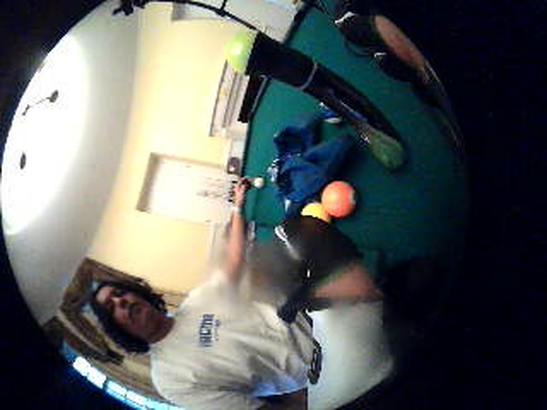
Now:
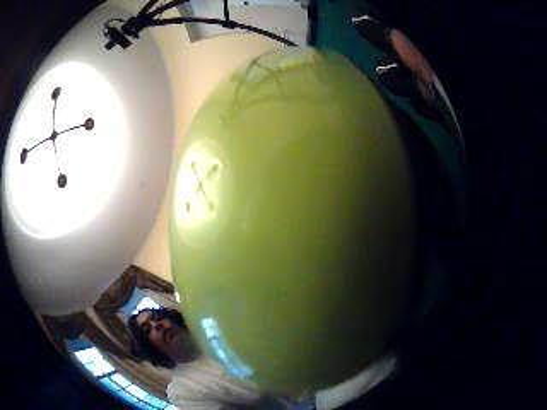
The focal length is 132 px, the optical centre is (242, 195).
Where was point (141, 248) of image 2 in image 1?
[93, 238]
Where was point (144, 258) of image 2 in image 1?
[97, 249]
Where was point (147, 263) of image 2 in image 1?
[101, 254]
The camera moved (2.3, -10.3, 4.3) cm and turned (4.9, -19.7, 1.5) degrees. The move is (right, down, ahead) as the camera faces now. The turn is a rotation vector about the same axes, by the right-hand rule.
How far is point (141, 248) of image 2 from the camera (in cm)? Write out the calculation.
Same point in image 1: (93, 238)
Lens distortion: too large to triangulate
Estimated depth ≈ 259.7 cm
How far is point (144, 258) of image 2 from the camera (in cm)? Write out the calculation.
Same point in image 1: (97, 249)
Lens distortion: too large to triangulate
Estimated depth ≈ 242.2 cm
